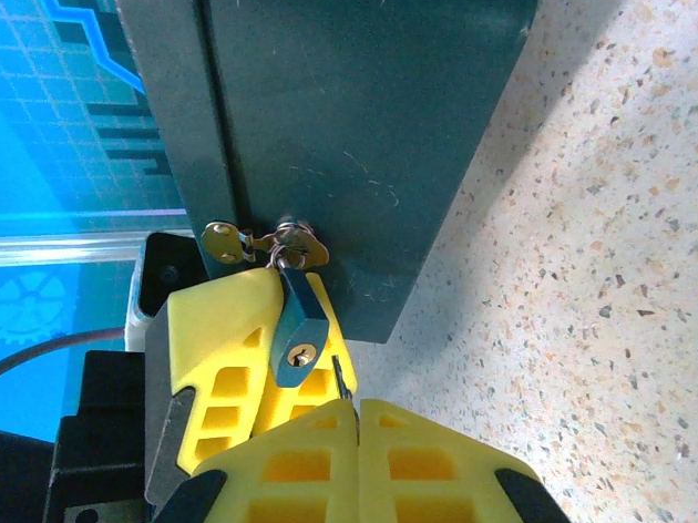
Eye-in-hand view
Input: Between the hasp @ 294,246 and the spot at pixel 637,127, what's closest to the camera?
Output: the spot at pixel 637,127
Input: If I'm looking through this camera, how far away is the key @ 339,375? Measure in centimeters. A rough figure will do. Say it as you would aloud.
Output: thirteen centimetres
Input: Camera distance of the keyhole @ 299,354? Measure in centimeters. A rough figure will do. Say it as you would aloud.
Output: eleven centimetres
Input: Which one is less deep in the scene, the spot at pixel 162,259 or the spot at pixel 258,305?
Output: the spot at pixel 258,305
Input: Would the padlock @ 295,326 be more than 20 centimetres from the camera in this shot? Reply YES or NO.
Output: NO
